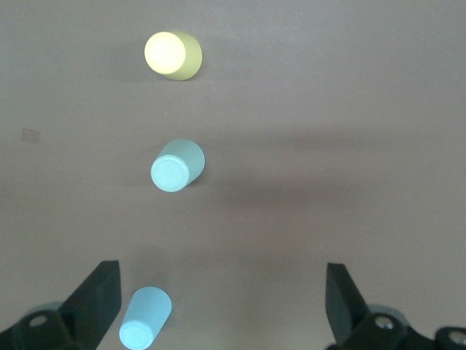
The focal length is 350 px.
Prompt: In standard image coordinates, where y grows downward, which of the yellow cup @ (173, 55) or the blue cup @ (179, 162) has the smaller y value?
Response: the yellow cup

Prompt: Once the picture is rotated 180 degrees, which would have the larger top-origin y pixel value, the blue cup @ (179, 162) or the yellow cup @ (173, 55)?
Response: the yellow cup

